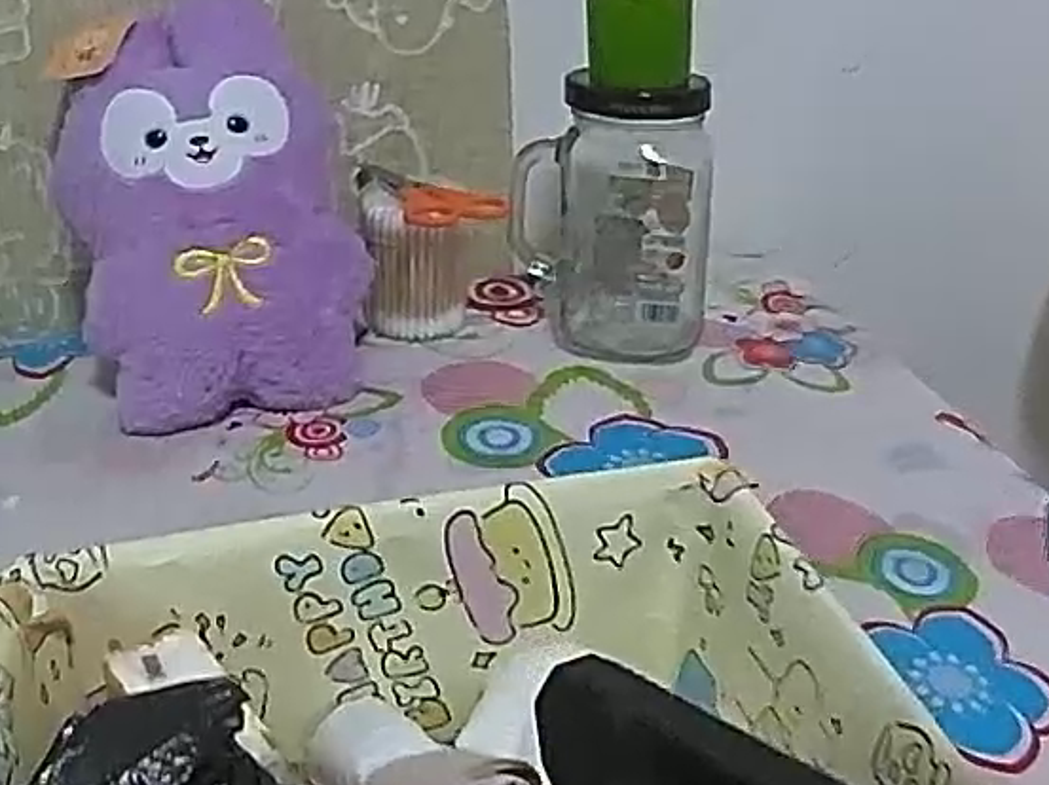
[request] For a two-finger grasp, how wide is the purple plush at (196, 150) (meters)?
[reply] 0.122 meters
[request] What's the distance to the green lid at (638, 21) from the camera position (meters)?
[reply] 0.498 meters
[request] At what distance from the camera does the purple plush at (196, 150) appear (meters)?
[reply] 0.526 meters
